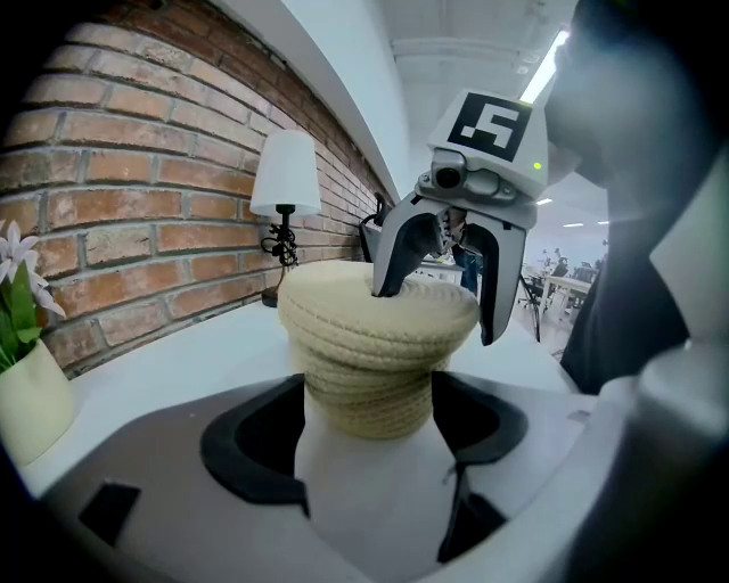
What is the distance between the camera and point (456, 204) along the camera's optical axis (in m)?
0.127

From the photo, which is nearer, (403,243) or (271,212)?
(403,243)

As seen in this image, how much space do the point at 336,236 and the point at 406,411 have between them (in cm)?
80.1

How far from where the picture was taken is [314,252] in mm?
647

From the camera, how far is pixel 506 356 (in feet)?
0.685

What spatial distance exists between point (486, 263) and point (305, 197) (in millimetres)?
338

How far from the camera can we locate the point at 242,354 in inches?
7.80

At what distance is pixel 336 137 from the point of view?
2.087 feet

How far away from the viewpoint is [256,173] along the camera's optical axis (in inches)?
11.16

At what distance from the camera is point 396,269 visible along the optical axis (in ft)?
0.515

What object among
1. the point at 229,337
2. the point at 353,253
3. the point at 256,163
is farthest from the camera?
the point at 353,253

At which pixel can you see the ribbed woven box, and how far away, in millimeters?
(368, 394), 90 millimeters

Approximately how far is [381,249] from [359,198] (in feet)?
3.357

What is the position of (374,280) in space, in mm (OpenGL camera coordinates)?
(6, 9, -159)

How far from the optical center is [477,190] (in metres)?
0.109

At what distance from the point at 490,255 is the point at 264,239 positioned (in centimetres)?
44.2

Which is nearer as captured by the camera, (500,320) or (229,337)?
(500,320)

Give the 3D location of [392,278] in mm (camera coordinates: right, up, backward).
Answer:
(23, 11, -154)
